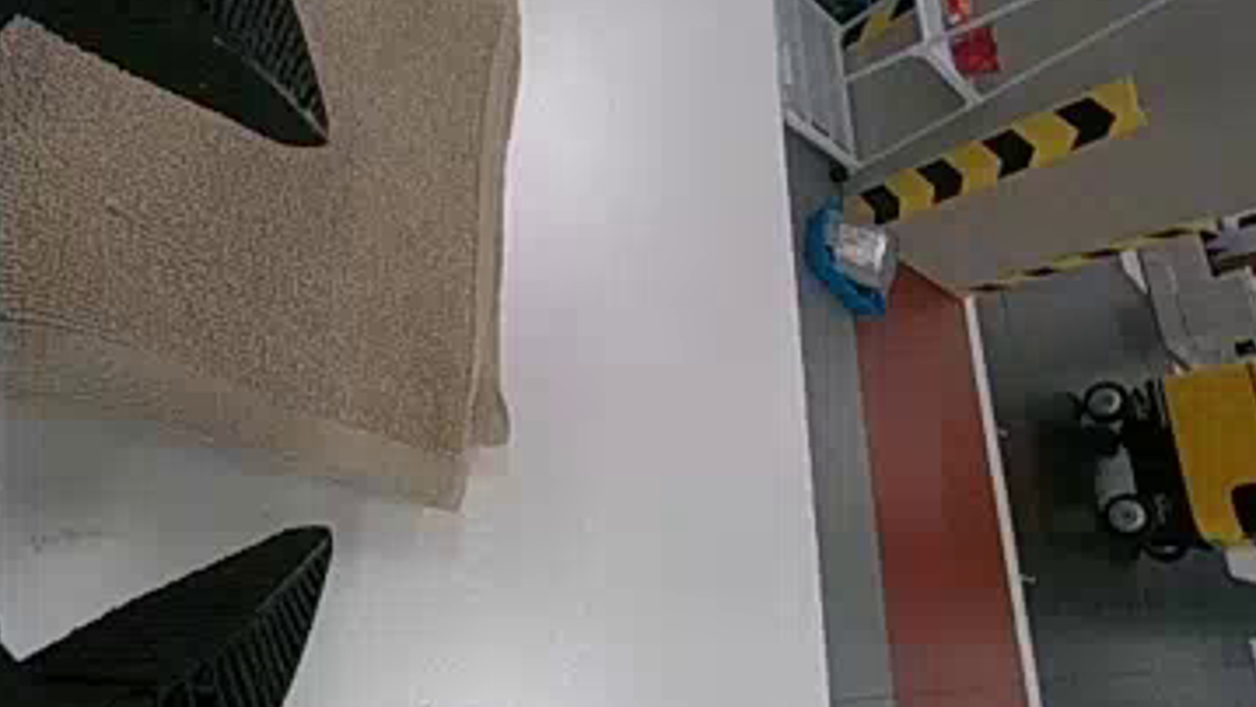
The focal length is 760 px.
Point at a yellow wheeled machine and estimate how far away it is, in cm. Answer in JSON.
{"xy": [1208, 481], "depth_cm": 311.0}
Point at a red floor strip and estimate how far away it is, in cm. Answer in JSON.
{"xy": [949, 624], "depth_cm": 219.9}
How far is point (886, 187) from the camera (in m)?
2.25
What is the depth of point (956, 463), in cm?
252.9
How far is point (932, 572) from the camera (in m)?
2.21
